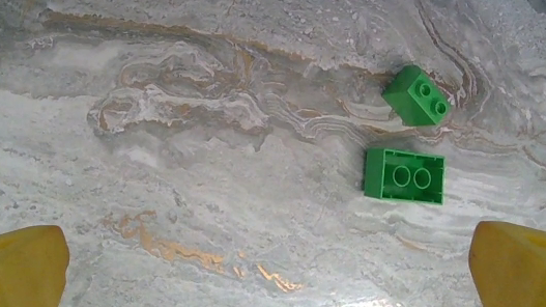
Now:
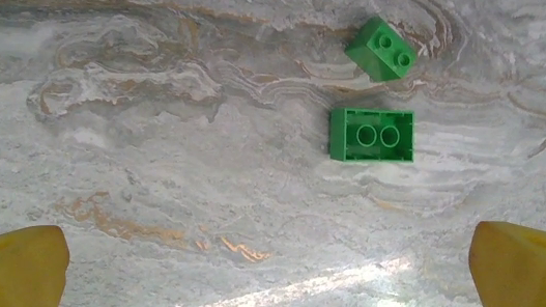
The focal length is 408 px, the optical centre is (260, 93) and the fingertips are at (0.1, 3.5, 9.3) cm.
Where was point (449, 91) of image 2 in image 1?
[471, 140]
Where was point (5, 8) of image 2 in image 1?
[77, 25]
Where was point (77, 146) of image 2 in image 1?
[130, 164]
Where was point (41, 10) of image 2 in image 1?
[110, 30]
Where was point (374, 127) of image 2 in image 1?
[408, 169]
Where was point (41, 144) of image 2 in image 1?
[97, 159]
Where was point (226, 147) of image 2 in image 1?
[268, 177]
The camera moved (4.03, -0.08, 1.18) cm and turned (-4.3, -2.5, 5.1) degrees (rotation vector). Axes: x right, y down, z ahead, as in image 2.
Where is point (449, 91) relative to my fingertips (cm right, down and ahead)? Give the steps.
In image 1: (471, 140)
Lens distortion: small
With the camera's turn undone = (471, 140) rotated by (4.3, 2.5, -5.1) degrees = (495, 90)
Shift in x = 495 - 449 = 46 px
Pixels from centre = 495 - 260 = 235 px
Depth = (focal length × move right - pixels from centre × move ahead) / shift = (408 × 4.03 - 235 × 1.18) / 46 = (1644.24 - 277.3) / 46 = 1366.94 / 46 = 29.7 cm
Right of the camera = (x - centre x) × depth / focal length = (449 - 260) × 29.7 / 408 = 13.8 cm
Down from the camera = (y - centre y) × depth / focal length = (91 - 93) × 29.7 / 408 = -0.1 cm
Offset = (right, down, depth) - fingertips = (13.8, -0.1, 29.7) - (0.1, 3.5, 9.3) = (13.7, -3.6, 20.4) cm
Between the fingers? no
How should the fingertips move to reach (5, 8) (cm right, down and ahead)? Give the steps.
In image 1: (77, 25)
Lens distortion: small
With the camera's turn undone = (77, 25) rotated by (4.3, 2.5, -5.1) degrees = (89, 10)
Shift in x = 89 - 5 = 84 px
Pixels from centre = 89 - 260 = -171 px
Depth = (focal length × move right - pixels from centre × move ahead) / shift = (408 × 4.03 - (-171) × 1.18) / 84 = (1644.24 - (-201.78)) / 84 = 1846.02 / 84 = 22.0 cm
Right of the camera ≈ -14.0 cm
Down from the camera ≈ -4.6 cm
Offset = (right, down, depth) - fingertips = (-14.0, -4.6, 22.0) - (0.1, 3.5, 9.3) = (-14.1, -8.1, 12.7) cm
Between the fingers? no
